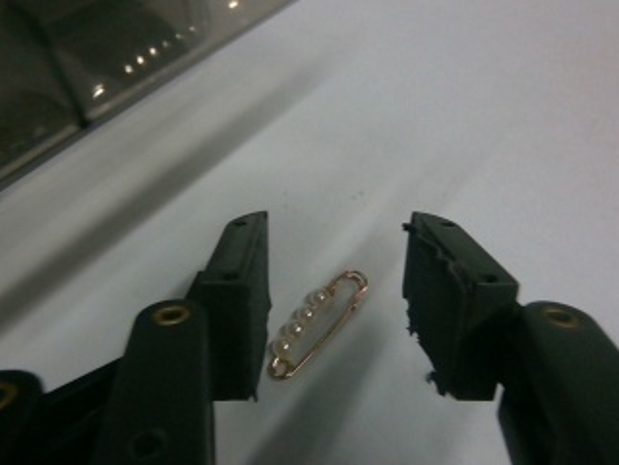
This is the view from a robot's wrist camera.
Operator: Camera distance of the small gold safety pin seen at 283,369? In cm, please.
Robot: 11.0 cm
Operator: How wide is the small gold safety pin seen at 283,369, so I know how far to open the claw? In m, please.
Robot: 0.011 m
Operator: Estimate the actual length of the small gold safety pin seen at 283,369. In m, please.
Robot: 0.038 m
